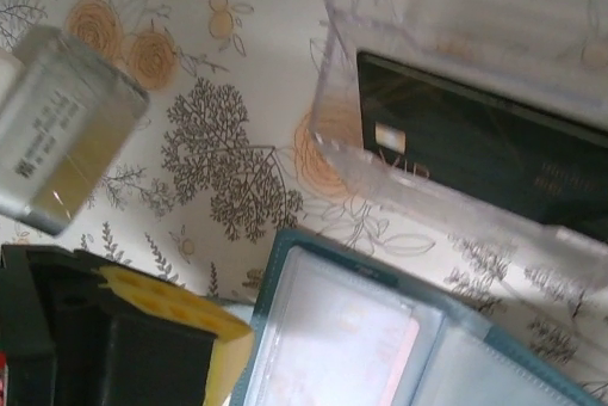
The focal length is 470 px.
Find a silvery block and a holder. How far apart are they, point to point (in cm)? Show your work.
Silvery block: at (51, 131), depth ≈ 9.9 cm
Holder: at (409, 358), depth ≈ 18.0 cm
Gap in the image plane ≈ 10.8 cm
Depth gap = 18.0 - 9.9 = 8.1 cm
Total distance = √(gap in the image plane² + depth gap²) = √(10.8² + 8.1²) = 13.5 cm
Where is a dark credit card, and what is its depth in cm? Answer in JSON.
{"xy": [504, 143], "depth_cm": 12.7}
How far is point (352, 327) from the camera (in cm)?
18.7
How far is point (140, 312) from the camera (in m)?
0.14
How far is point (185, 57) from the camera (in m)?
0.21
